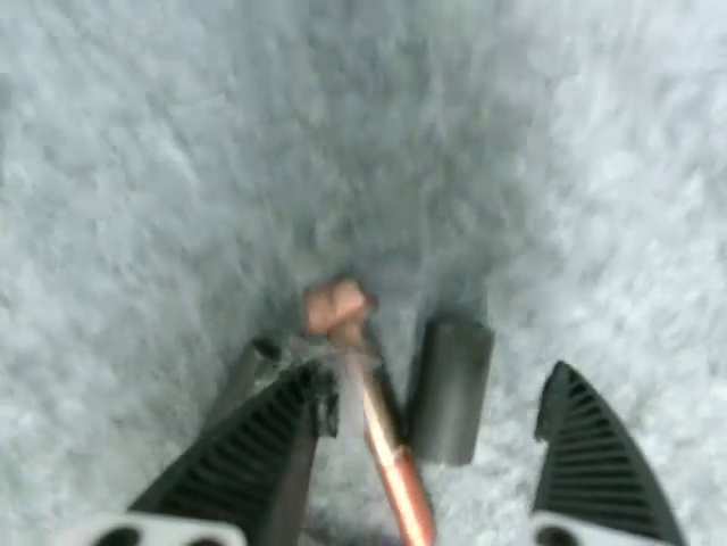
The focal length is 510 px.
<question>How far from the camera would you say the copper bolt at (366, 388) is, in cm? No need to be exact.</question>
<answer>13 cm.</answer>
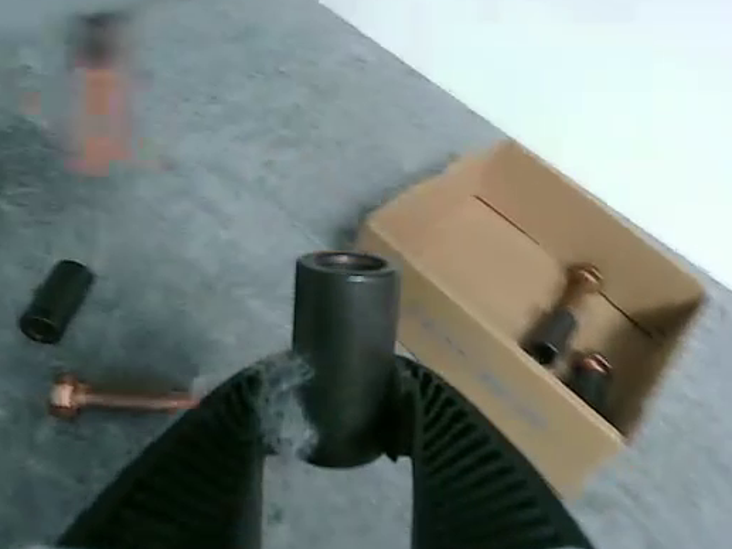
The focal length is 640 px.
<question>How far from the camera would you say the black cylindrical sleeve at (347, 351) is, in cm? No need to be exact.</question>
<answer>10 cm.</answer>
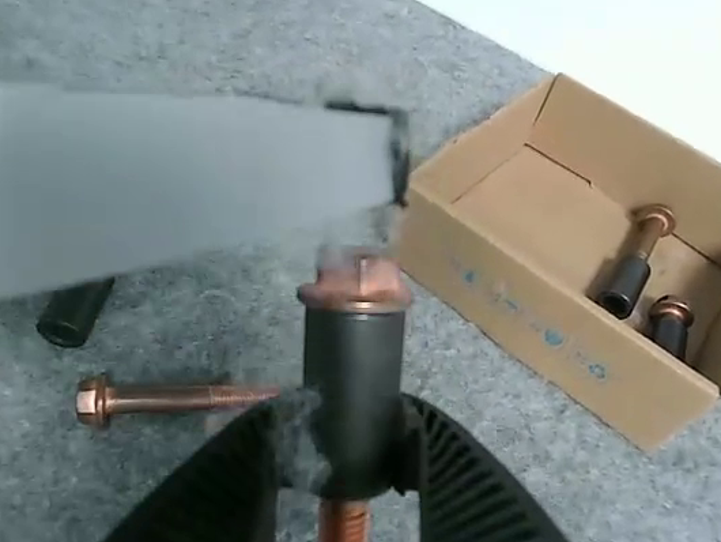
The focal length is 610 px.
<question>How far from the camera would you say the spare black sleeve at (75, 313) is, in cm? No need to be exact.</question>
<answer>25 cm.</answer>
